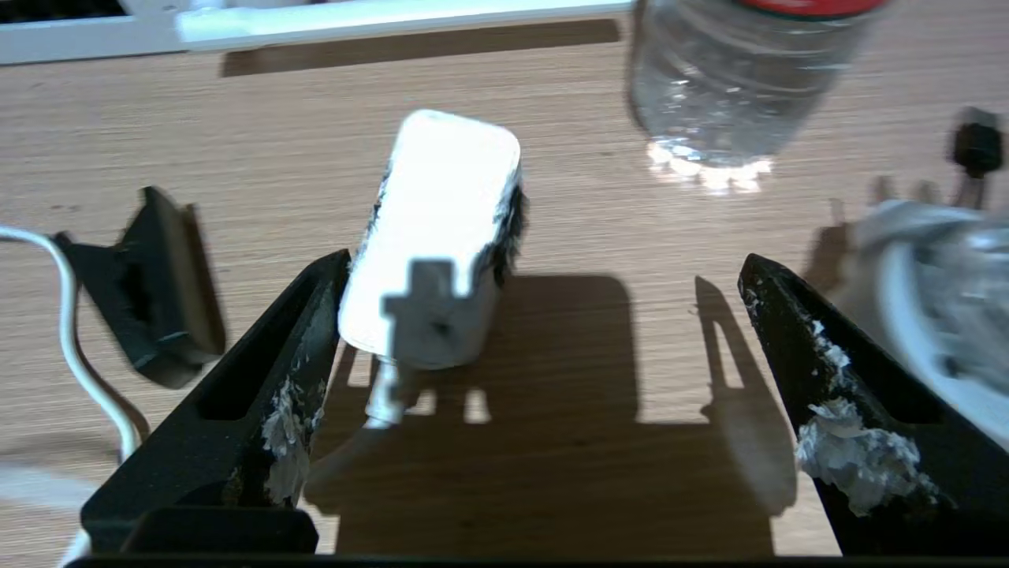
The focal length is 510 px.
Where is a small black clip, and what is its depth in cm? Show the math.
Pixel: (145, 278)
Opposite edges: (104, 319), (205, 258)
Apparent size = sqrt((205 - 104)^2 + (319 - 258)^2) = 118 px
Actual size: about 3.5 cm
Depth = focal length * actual size / apparent size = 510 * 3.5 / 118 = 15.1 cm
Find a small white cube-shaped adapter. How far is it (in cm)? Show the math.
Pixel: (443, 235)
Opposite edges: (398, 362), (482, 121)
Apparent size = sqrt((482 - 398)^2 + (362 - 121)^2) = 255 px
Actual size: about 5.5 cm
Depth = focal length * actual size / apparent size = 510 * 5.5 / 255 = 11.0 cm
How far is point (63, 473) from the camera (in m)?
0.133
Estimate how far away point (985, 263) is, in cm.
10.3
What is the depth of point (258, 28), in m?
0.176
